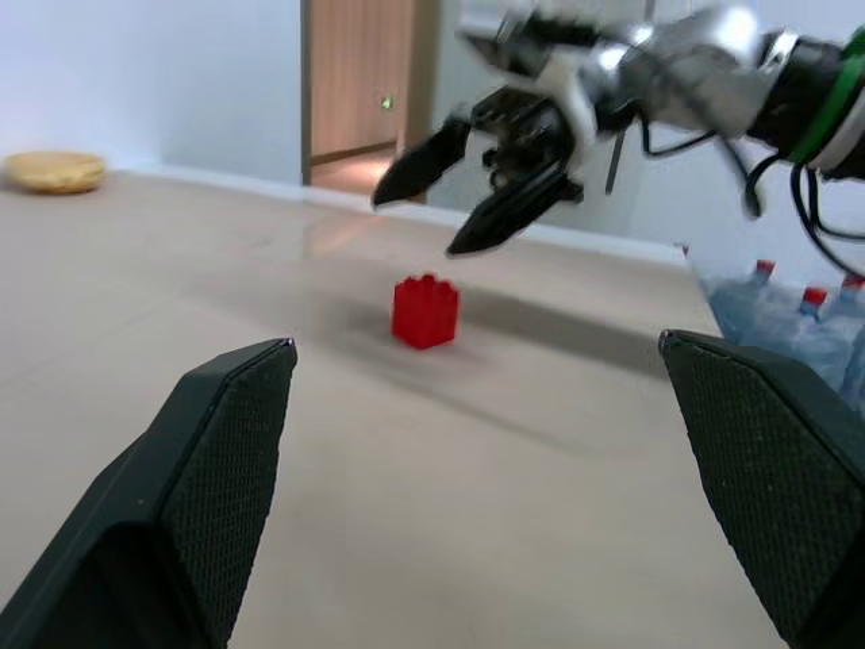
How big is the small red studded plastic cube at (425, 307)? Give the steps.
Real span ≈ 4.9 cm
Opposite edges: (422, 349), (429, 273)
Span in the image = √((429 − 422)² + (349 − 273)²) = 76 px
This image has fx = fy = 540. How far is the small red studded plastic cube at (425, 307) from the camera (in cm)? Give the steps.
Distance from the camera = focal length × real span / span in the image = 540 × 4.9 / 76 = 34.8 cm
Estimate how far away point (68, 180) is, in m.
0.594
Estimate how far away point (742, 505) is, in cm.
7.6
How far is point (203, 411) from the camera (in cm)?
6.8
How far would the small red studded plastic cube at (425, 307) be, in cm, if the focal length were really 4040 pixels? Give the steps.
Distance from the camera = focal length × real span / span in the image = 4040 × 4.9 / 76 = 260.5 cm
